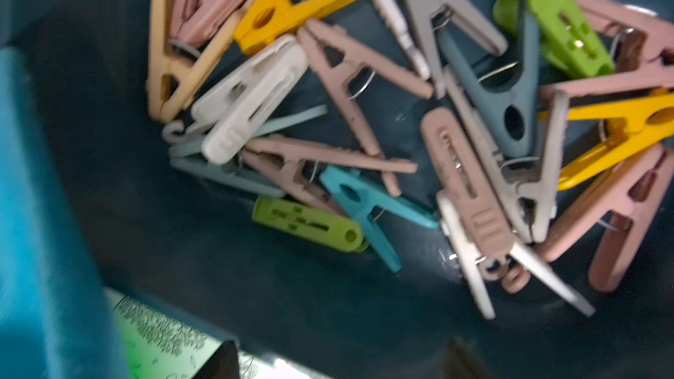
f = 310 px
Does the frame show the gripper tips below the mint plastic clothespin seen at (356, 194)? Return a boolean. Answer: True
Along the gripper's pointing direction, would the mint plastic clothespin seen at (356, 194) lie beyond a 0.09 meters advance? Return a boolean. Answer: False
